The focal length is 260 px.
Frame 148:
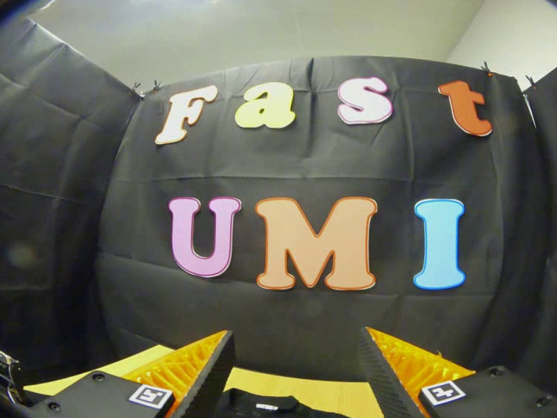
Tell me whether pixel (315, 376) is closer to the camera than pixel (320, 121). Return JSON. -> {"estimate": true}
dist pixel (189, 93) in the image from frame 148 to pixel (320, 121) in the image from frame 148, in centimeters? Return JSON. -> {"estimate_cm": 58.2}
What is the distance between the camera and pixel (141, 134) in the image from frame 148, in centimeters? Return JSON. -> {"estimate_cm": 97.3}
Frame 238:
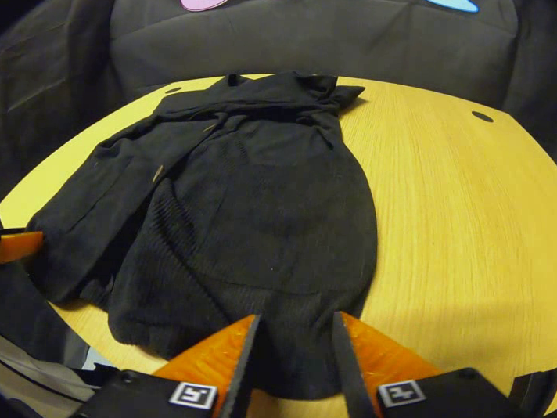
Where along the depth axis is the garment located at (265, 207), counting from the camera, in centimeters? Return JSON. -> {"estimate_cm": 23.6}
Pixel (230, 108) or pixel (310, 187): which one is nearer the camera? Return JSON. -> {"estimate": "pixel (310, 187)"}
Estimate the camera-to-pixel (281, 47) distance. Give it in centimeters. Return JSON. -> {"estimate_cm": 63.8}
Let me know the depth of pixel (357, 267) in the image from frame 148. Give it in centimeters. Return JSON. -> {"estimate_cm": 64.0}
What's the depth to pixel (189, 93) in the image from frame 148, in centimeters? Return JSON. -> {"estimate_cm": 94.6}
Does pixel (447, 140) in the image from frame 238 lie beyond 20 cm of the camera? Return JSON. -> {"estimate": true}
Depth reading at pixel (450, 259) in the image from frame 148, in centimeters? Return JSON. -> {"estimate_cm": 57.7}
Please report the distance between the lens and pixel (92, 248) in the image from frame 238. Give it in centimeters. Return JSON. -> {"estimate_cm": 20.3}
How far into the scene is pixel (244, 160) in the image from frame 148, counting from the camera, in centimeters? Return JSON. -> {"estimate_cm": 80.1}
